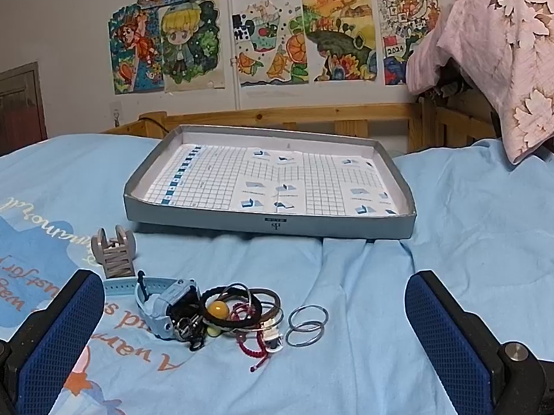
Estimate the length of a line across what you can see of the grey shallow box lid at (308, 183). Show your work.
True size ~ 37.3 cm
Edges: (134, 172), (410, 190)
Apparent size = sqrt((410 - 134)**2 + (190 - 172)**2) = 277 px
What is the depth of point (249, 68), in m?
1.308
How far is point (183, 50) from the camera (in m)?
1.336
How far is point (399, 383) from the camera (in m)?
0.185
